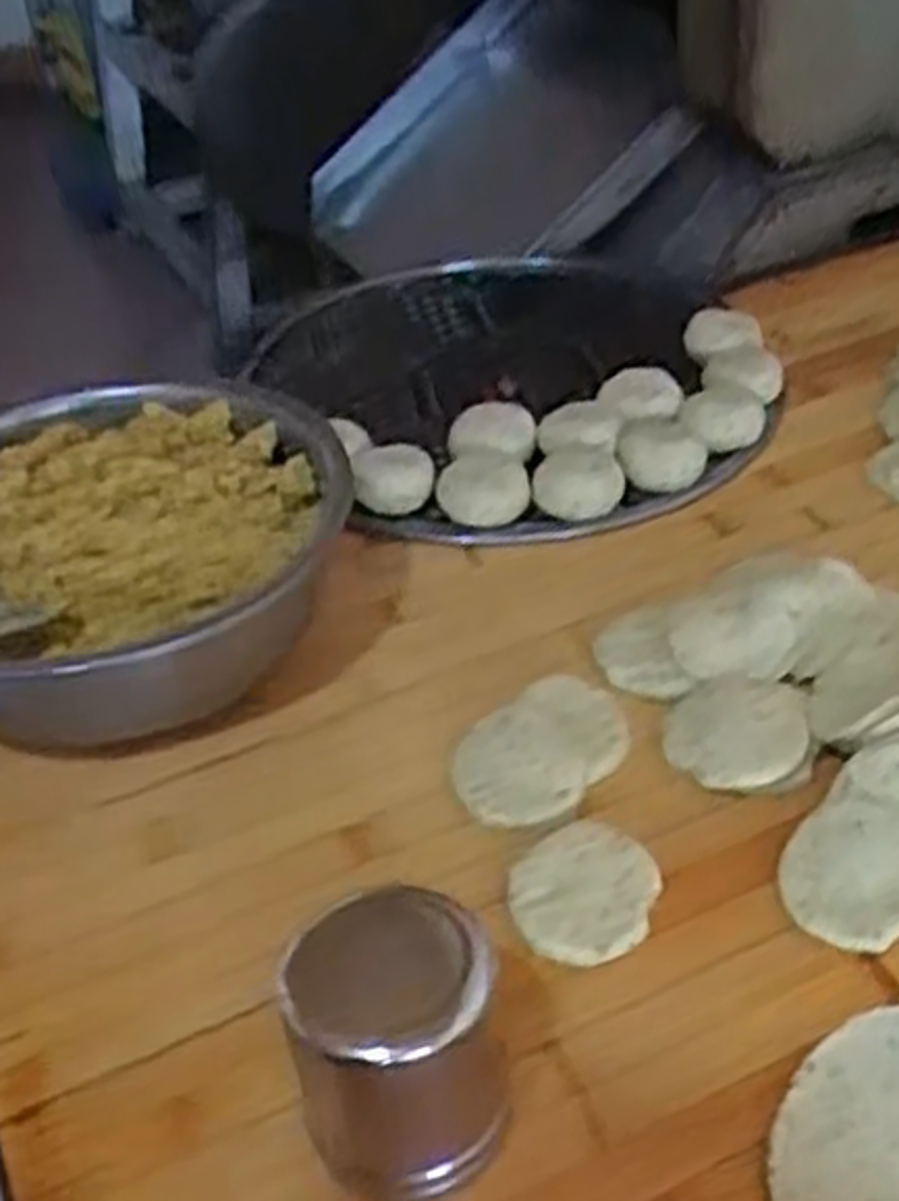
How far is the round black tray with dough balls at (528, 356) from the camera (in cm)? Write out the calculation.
Opposite edges: (254, 352), (716, 305)
Physical span ≈ 28.2 cm
Span in the image = √((716 − 254)² + (352 − 305)²) = 464 px
Focal length ≈ 1400 px
Depth = focal length × physical span / span in the image = 1400 × 28.2 / 464 = 85.1 cm
